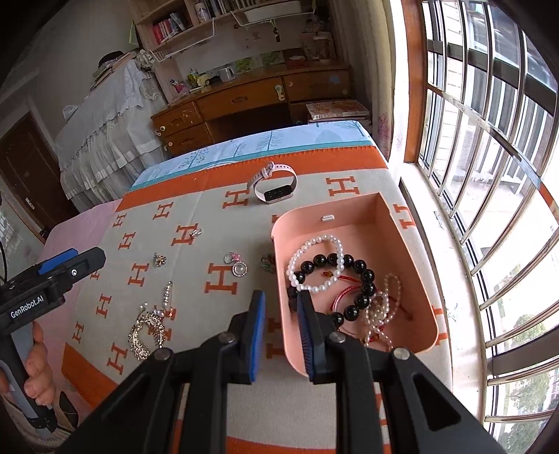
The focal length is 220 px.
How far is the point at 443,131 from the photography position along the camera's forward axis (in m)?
0.542

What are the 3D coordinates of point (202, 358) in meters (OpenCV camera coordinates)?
(-0.027, 0.041, 0.063)

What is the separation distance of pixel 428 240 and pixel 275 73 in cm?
99.9

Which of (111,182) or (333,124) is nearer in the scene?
(333,124)

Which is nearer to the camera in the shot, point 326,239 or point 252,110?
point 326,239

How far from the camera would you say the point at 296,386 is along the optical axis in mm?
169

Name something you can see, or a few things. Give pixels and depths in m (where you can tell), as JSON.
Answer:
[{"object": "white pearl bracelet", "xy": [314, 244]}, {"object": "black bead bracelet", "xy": [363, 279]}, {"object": "pink open box", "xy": [392, 226], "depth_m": 0.203}, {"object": "barred window", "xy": [489, 175]}]

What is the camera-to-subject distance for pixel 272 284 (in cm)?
24.2

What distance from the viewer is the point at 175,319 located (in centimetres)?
24.1

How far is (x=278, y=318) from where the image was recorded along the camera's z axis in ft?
0.712

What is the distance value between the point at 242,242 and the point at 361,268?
16.0 centimetres

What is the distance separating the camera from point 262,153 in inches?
16.93

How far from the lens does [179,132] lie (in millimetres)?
1096

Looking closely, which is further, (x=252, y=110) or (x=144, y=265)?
(x=252, y=110)

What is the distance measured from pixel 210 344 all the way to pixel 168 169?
0.580m

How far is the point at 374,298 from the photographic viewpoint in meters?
0.192

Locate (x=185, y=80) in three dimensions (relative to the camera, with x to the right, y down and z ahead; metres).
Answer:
(-0.716, -1.204, 1.156)

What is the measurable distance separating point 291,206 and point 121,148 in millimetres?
1453
